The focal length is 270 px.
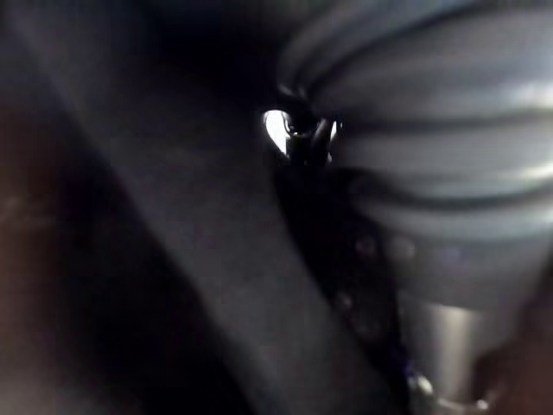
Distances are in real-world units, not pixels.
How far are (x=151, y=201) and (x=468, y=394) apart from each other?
8.5 centimetres

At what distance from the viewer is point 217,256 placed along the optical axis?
0.063 meters

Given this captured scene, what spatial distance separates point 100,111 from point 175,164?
2.0 cm

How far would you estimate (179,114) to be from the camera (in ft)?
0.208

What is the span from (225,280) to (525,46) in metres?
0.068

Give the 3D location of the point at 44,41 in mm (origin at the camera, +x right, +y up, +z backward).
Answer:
(-50, 38, -56)

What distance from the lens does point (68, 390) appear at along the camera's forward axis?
0.178 feet

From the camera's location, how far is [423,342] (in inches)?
2.45

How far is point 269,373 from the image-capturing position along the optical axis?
0.062 metres

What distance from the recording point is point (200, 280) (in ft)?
0.201

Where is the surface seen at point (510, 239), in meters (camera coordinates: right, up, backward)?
(0.039, -0.003, -0.047)

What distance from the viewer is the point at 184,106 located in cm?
6.4

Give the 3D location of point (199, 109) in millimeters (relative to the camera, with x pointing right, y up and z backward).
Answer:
(-20, 27, -64)

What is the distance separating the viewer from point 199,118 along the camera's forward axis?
0.064 metres

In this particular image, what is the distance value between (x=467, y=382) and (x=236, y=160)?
0.243 feet

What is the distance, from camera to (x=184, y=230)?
0.201 ft

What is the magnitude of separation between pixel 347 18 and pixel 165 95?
0.138 feet

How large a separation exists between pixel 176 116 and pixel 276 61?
2.6 cm
